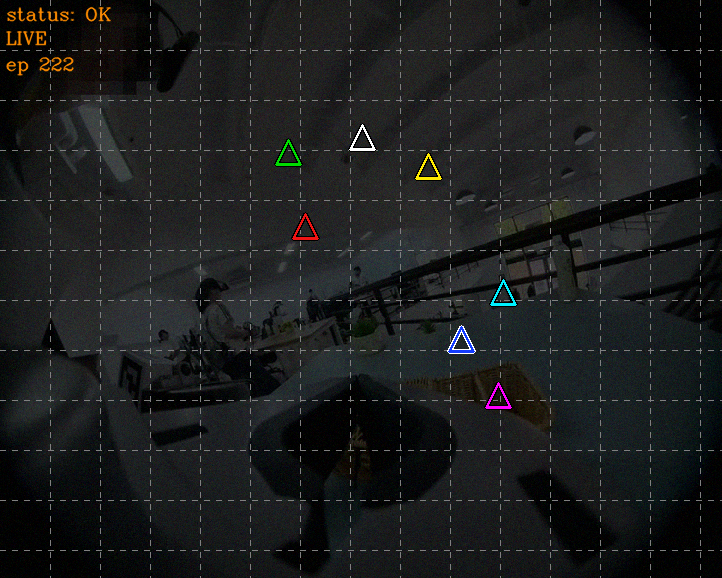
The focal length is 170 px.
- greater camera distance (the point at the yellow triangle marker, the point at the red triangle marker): point at the yellow triangle marker
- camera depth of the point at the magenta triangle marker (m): 0.20
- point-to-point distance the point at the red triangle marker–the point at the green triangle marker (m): 1.36
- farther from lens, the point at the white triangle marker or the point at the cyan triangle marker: point at the cyan triangle marker
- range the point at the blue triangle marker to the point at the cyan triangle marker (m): 6.86
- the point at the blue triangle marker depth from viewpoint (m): 0.49
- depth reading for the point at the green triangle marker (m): 2.34
